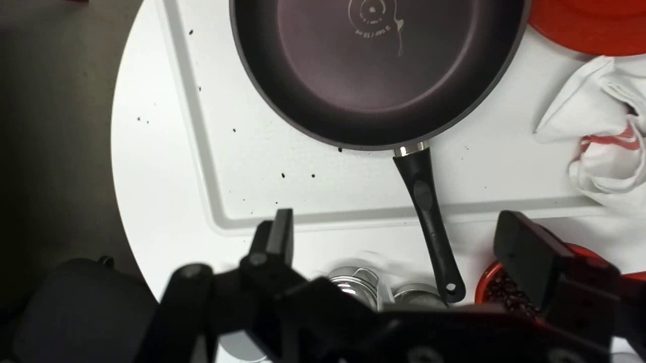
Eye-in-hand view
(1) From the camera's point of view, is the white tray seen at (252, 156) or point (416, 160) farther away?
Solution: That would be the white tray seen at (252, 156).
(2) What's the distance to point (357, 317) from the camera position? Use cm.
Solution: Depth: 8.6 centimeters.
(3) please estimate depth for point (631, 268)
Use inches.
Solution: About 18.7 inches from the camera.
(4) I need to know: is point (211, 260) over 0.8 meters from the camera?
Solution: no
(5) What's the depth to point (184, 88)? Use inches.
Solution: 19.1 inches.
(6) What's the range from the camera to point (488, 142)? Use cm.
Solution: It's roughly 45.9 centimeters from the lens.
